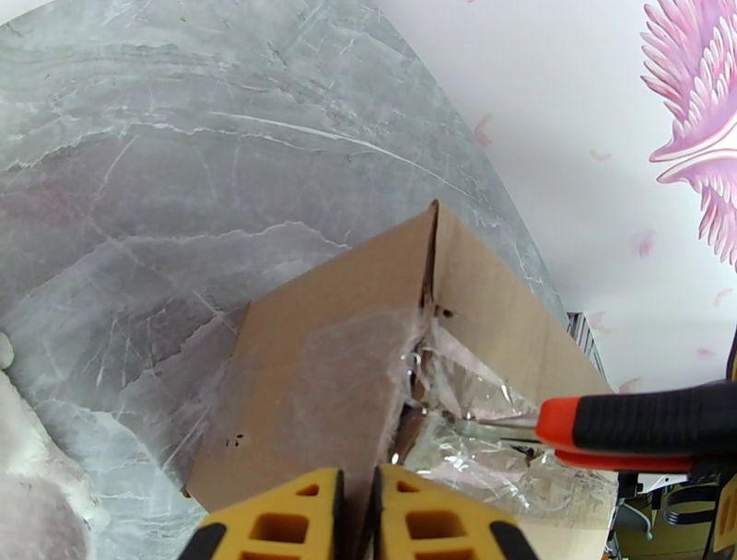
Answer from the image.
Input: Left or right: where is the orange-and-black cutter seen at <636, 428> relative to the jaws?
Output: Right.
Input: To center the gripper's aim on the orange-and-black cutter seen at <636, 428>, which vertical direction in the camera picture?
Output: Up.
